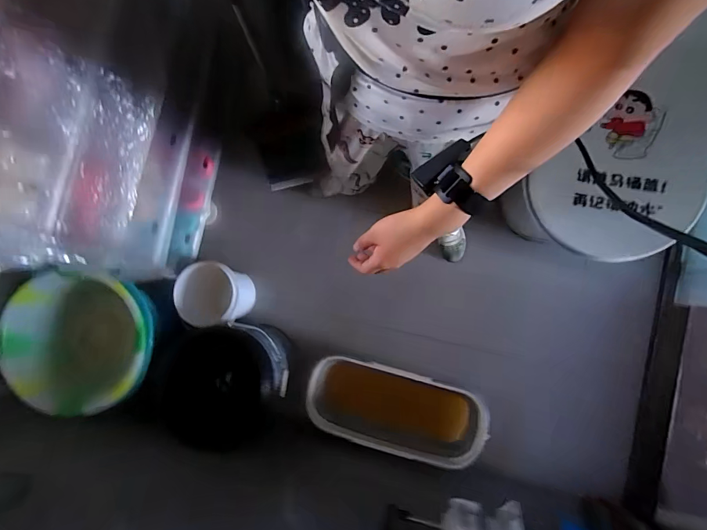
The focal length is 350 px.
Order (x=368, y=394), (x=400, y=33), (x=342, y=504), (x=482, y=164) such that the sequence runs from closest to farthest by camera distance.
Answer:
(x=400, y=33)
(x=482, y=164)
(x=342, y=504)
(x=368, y=394)

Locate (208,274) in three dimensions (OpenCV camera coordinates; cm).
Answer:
(-53.1, 3.5, 129.0)

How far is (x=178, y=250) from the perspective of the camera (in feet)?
3.885

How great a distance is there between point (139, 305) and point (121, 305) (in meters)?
0.225

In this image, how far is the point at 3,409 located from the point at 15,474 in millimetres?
227

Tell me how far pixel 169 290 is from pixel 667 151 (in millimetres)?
1398

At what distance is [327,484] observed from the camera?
108.9cm

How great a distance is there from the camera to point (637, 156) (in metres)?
0.786

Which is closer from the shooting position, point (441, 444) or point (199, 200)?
point (441, 444)

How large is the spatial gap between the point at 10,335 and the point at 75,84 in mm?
651

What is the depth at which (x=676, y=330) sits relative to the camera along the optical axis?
1087 millimetres

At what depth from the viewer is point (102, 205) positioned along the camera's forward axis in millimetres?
833

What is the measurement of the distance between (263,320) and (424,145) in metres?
1.037

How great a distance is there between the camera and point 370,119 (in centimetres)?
42.8

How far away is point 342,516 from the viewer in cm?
102.4

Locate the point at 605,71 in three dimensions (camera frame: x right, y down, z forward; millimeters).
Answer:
(192, -148, 269)

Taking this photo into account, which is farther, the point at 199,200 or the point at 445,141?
the point at 199,200

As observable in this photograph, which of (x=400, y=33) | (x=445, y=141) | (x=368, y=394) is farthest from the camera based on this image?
(x=368, y=394)

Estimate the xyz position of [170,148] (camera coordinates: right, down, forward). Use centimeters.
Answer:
(-53.8, -34.2, 103.5)

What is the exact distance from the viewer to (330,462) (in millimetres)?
1134

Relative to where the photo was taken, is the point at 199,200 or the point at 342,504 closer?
the point at 342,504

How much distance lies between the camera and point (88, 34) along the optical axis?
70.1cm

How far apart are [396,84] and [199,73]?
938mm
